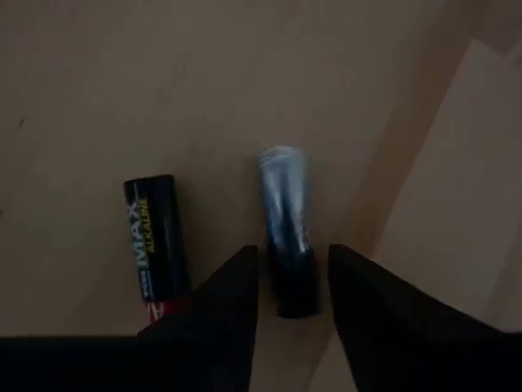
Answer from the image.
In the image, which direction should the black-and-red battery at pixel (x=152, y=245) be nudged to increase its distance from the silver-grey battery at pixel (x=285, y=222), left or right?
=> left
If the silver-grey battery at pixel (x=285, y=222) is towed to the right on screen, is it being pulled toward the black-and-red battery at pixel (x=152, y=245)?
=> no
